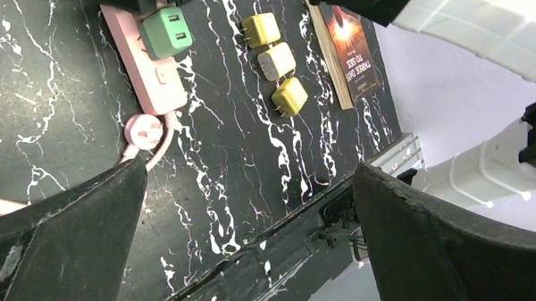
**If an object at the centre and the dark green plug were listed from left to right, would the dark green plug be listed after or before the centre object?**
before

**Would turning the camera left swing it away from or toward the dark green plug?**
toward

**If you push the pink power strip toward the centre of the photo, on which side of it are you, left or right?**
left

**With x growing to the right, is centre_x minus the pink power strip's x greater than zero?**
yes

